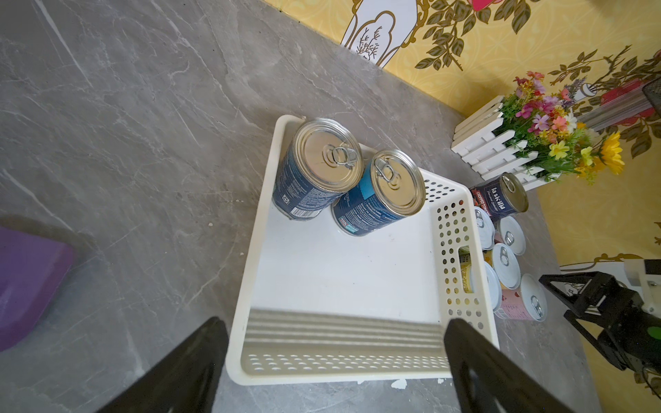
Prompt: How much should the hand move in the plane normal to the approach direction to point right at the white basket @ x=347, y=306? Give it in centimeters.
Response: right 2.2cm, down 18.1cm

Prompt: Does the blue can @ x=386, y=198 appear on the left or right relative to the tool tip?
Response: right

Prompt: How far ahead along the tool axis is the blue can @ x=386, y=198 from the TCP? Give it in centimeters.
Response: 18.1cm

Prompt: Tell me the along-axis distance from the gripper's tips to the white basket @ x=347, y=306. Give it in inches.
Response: 6.4in

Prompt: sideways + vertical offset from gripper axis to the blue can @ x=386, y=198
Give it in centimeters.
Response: right 6.5cm, down 3.3cm

